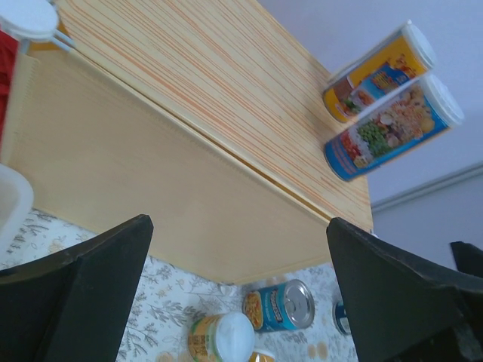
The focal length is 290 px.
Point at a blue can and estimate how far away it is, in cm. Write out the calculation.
Position in the image: (281, 307)
Edges: (273, 286), (285, 329)
Span in the image = sqrt((285 - 273)**2 + (329 - 286)**2) = 45 px
Actual span ~ 7.6 cm
Depth = focal length * actual span / span in the image = 290 * 7.6 / 45 = 49.0 cm
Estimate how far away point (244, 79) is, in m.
0.330
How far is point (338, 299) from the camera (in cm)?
79.6
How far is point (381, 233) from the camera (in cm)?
104.2
